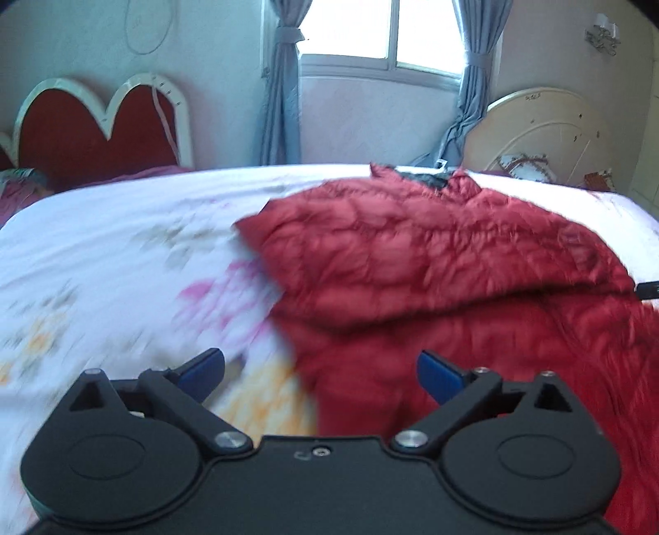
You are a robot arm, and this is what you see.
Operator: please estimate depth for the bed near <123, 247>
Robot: 28.1cm
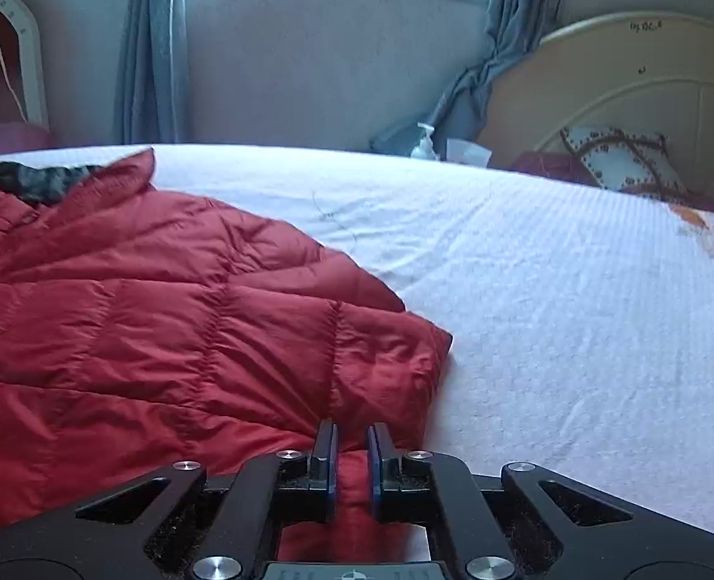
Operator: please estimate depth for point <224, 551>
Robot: 5.8cm
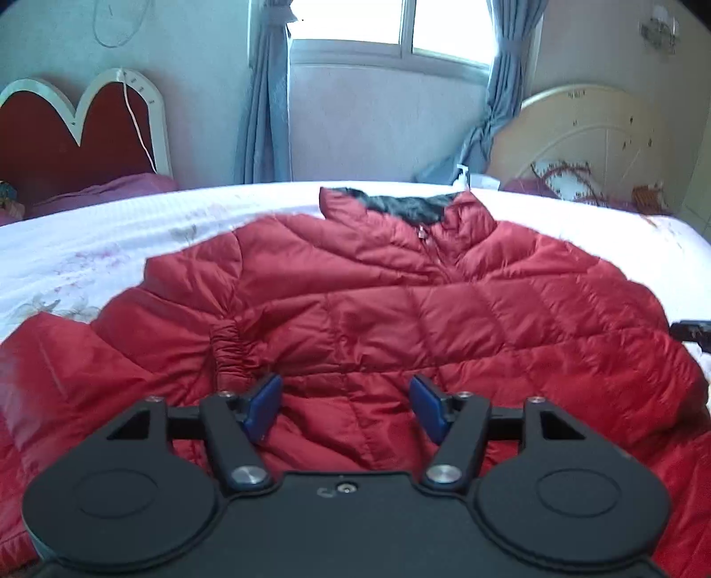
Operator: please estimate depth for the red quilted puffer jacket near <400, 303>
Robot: 21.1cm
